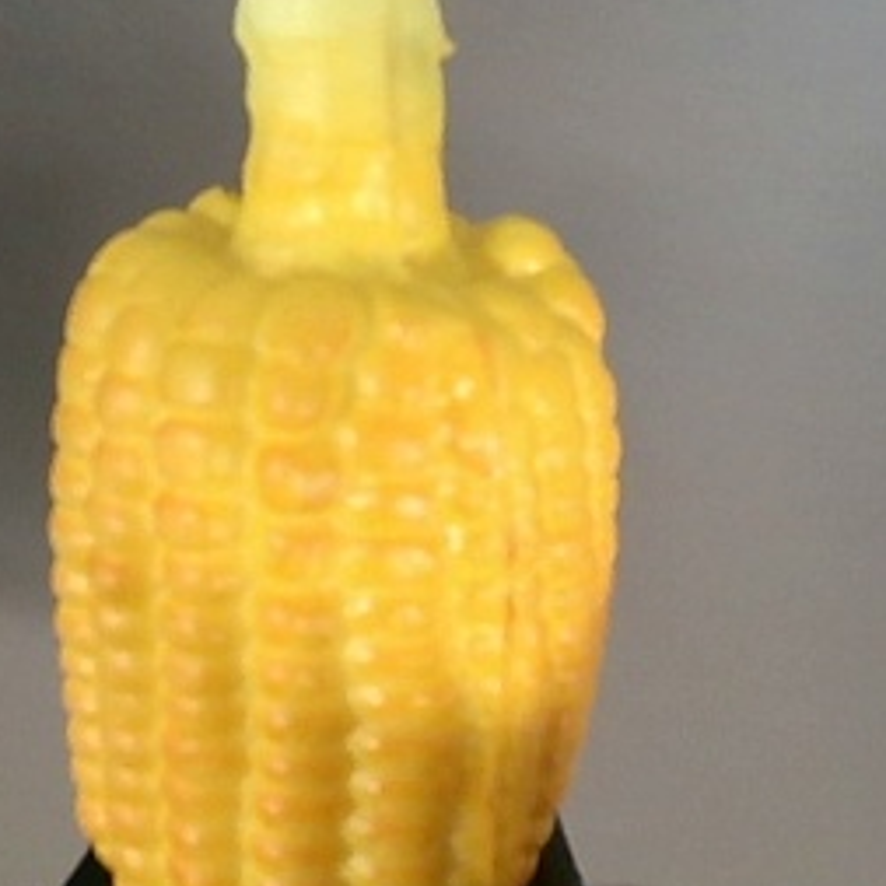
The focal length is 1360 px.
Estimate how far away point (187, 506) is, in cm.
10.7
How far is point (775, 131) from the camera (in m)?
0.303
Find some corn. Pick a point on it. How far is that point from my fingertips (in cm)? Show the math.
Where the fingertips would meet: pixel (343, 817), depth ≈ 16.4 cm
Corn: pixel (334, 474), depth ≈ 10.5 cm
Ahead = object depth − fingertip depth = 10.5 − 16.4 = -5.9 cm
Right of the fingertips ≈ 0.3 cm
Down from the fingertips ≈ -4.8 cm
Total distance = √(ahead² + right² + down²) = √((-5.9)² + 0.3² + (-4.8)²) = 7.6 cm
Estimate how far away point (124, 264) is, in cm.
11.8
